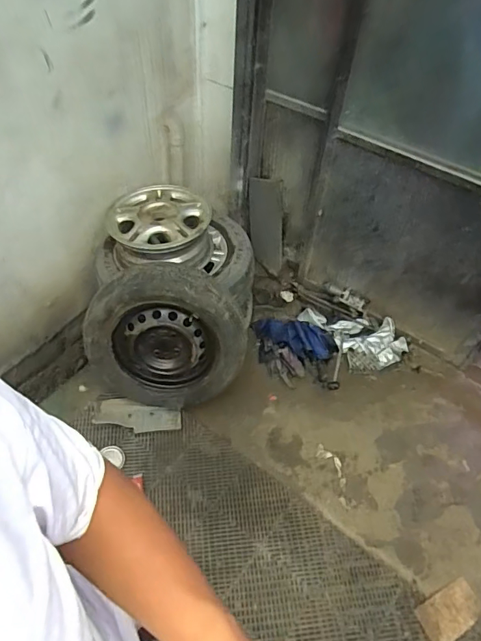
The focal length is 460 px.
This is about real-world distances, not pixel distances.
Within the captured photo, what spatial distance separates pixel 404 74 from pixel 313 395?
1.159 meters

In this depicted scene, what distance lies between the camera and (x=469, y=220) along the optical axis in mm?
1519

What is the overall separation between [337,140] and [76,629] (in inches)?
63.65

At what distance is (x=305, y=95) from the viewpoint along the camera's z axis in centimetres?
165.5

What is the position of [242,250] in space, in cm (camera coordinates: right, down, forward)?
(0.9, -27.2, 177.8)

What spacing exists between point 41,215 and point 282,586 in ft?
4.870

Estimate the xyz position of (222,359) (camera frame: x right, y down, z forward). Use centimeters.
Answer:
(-6.2, 13.5, 159.0)

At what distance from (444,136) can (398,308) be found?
2.518ft

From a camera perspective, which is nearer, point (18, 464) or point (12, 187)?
point (18, 464)

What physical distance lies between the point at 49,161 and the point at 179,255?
54.9cm

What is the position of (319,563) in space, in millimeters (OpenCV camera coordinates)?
(247, 758, 1428)

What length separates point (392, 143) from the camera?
4.907 ft

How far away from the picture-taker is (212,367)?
1.621 meters

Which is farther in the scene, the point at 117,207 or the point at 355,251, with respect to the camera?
the point at 355,251

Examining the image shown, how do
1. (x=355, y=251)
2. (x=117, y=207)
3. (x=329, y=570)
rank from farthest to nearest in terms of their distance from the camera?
(x=355, y=251) → (x=117, y=207) → (x=329, y=570)

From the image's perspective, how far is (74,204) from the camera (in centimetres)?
170.0

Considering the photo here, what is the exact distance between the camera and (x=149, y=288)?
141.5 cm

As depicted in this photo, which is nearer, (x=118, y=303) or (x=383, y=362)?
(x=118, y=303)

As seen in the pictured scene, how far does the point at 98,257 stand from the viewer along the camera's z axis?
1.739 meters

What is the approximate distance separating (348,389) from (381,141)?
93.1 centimetres

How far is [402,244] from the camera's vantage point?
5.659 ft

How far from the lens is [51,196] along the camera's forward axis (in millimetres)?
1645

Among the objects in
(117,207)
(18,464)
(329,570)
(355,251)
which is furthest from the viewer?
(355,251)
